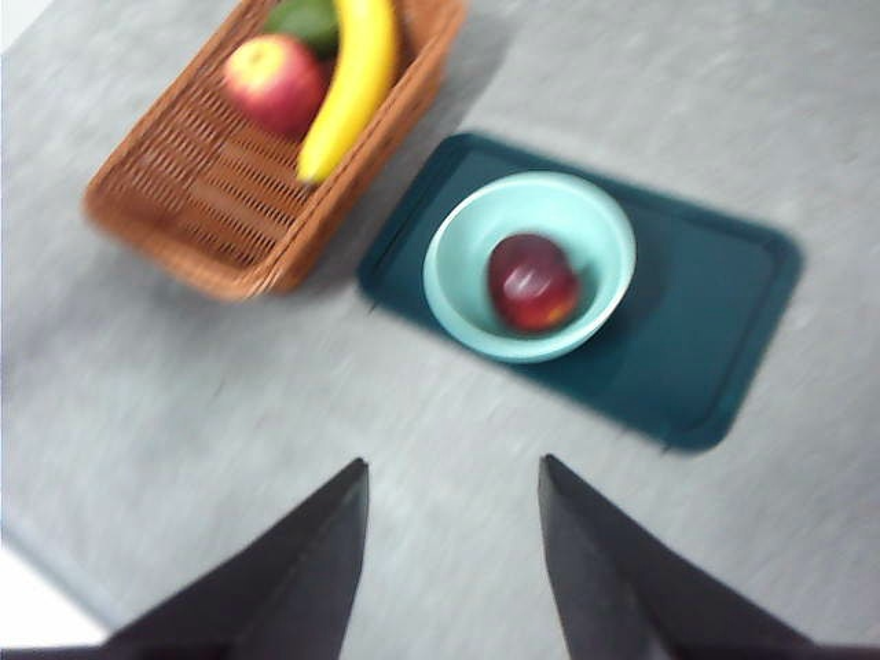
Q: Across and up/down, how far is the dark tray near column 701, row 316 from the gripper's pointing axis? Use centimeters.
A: right by 15.6 centimeters / down by 6.1 centimeters
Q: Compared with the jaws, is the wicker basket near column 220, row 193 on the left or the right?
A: left
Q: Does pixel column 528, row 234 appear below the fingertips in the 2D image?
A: no
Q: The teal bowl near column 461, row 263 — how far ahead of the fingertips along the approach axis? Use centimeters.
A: 28.5 centimeters
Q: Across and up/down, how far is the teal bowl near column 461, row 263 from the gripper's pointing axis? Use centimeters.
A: right by 0.6 centimeters / down by 3.4 centimeters
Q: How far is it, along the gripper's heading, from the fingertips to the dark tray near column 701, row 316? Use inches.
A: 10.2 inches
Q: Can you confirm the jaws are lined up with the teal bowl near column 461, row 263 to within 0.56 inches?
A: no
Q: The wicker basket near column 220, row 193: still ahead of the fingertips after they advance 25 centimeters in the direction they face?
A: yes
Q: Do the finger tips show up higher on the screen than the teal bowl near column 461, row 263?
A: no
